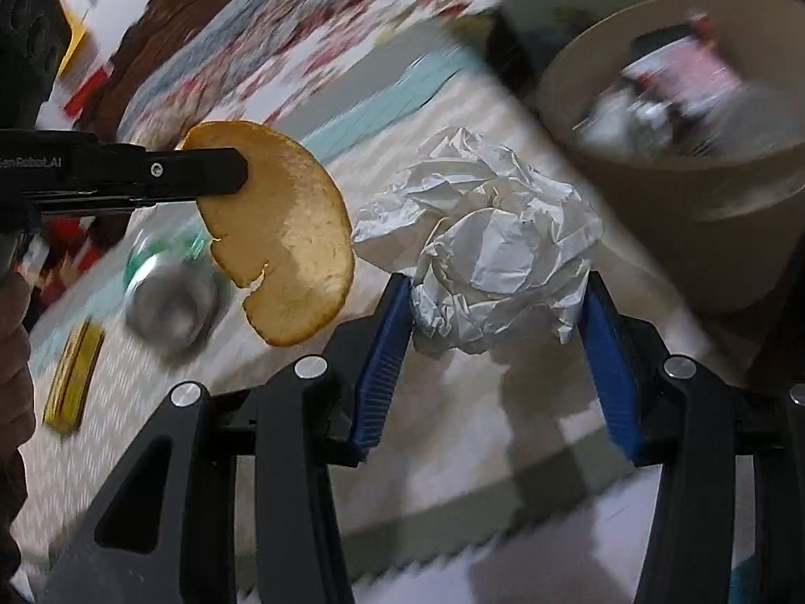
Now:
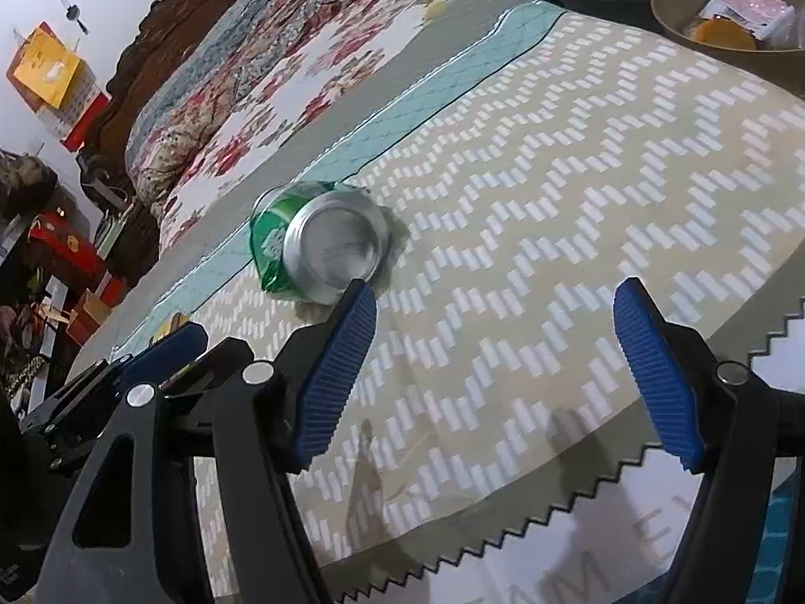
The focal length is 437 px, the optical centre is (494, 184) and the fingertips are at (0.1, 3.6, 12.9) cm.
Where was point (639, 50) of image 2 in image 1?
[489, 137]
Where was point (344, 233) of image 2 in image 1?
[166, 299]
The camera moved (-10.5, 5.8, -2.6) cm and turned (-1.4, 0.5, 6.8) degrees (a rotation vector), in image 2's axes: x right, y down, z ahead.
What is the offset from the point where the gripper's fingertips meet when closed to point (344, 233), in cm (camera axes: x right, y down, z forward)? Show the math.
Match in image 1: (166, 299)
Lens distortion: too large to triangulate
Estimated depth ≈ 23.3 cm
Right of the camera ≈ -8.4 cm
Down from the camera ≈ 2.7 cm
Offset = (right, down, depth) − fingertips = (-8.4, 2.7, 23.3) − (0.1, 3.6, 12.9) = (-8.5, -0.9, 10.4) cm
Between the fingers? no
